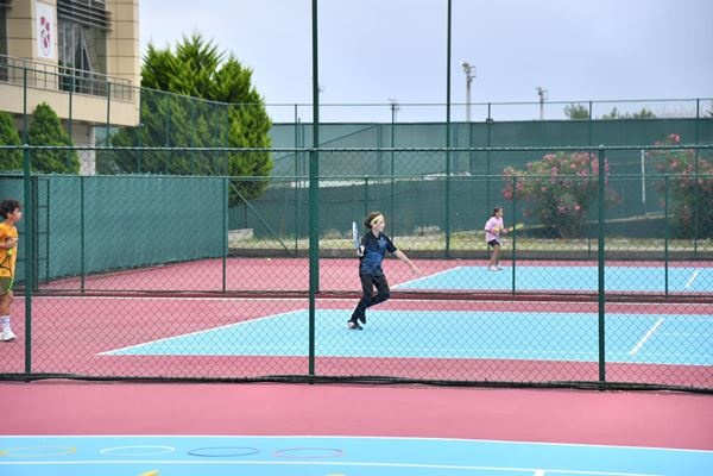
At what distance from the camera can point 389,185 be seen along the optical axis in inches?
1672

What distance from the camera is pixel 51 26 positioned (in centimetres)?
3612

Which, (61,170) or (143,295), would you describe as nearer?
(143,295)

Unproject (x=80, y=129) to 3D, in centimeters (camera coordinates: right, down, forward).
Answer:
(-732, -288, 3644)

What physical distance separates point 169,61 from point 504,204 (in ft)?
39.2

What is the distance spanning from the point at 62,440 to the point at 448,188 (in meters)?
22.6

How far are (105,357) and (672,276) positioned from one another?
18.8 m

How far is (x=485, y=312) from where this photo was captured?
71.4 ft

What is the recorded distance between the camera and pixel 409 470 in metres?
9.43

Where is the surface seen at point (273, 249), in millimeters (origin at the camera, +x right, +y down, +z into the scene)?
(-2248, 307, 37406)

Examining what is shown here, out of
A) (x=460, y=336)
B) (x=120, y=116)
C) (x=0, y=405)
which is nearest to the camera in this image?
(x=0, y=405)

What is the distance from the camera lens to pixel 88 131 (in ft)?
121

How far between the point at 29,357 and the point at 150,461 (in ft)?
13.4

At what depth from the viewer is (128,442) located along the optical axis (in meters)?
10.5

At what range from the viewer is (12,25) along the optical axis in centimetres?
3503

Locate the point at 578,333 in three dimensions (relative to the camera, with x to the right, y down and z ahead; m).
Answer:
(3.01, 1.30, 18.67)

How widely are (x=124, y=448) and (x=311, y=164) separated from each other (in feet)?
16.1

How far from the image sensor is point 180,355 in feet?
51.6

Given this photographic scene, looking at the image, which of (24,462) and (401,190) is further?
(401,190)

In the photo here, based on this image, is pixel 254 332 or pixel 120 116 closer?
pixel 254 332

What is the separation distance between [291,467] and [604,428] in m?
2.81

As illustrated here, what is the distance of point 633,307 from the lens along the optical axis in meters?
22.7

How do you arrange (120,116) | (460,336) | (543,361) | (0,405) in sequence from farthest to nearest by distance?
(120,116), (460,336), (543,361), (0,405)
